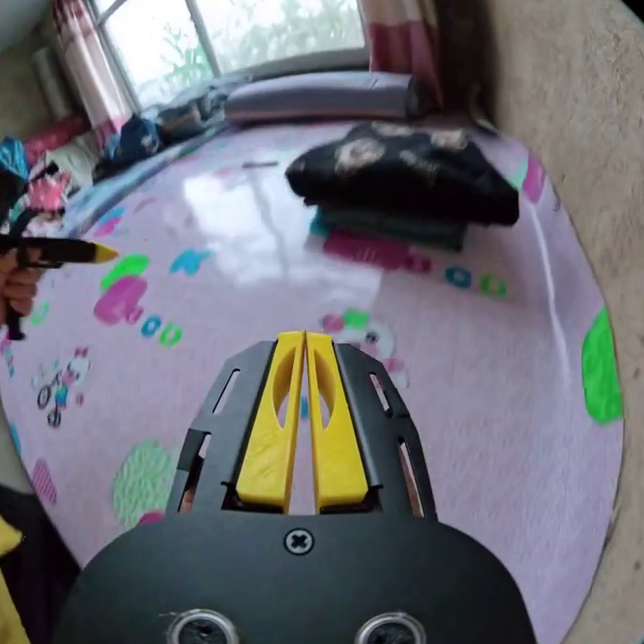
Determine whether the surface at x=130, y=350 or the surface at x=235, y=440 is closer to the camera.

Of the surface at x=130, y=350 and the surface at x=235, y=440, the shallower in depth is the surface at x=235, y=440.

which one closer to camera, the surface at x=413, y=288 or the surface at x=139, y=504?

When the surface at x=413, y=288 and the surface at x=139, y=504 are compared by distance to the camera, the closer is the surface at x=139, y=504.

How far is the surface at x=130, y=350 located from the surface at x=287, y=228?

distance from the surface at x=130, y=350 to the surface at x=287, y=228 is roughly 0.377 m

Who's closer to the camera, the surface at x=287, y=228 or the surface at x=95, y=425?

In the comparison between the surface at x=287, y=228 and the surface at x=95, y=425, the closer to the camera is the surface at x=95, y=425.

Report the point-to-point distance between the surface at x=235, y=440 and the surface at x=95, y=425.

A string stretched from the surface at x=235, y=440 to the surface at x=95, y=425 would measure 0.400 m.

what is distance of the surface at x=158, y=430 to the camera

The image puts the surface at x=158, y=430 at a depth of 0.283 m.

